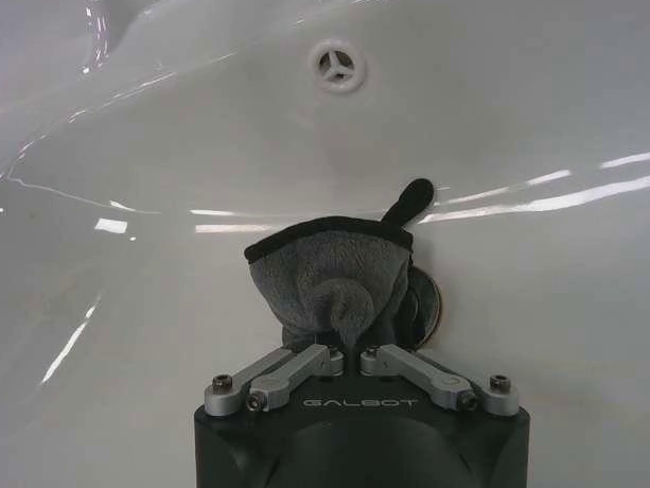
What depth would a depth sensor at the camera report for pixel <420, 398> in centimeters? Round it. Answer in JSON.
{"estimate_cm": 12}
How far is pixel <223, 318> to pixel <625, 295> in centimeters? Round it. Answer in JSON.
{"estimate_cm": 23}
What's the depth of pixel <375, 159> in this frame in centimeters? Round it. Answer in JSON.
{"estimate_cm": 25}
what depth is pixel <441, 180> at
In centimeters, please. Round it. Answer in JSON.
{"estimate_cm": 24}
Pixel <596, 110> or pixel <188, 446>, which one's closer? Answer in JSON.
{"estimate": "pixel <596, 110>"}
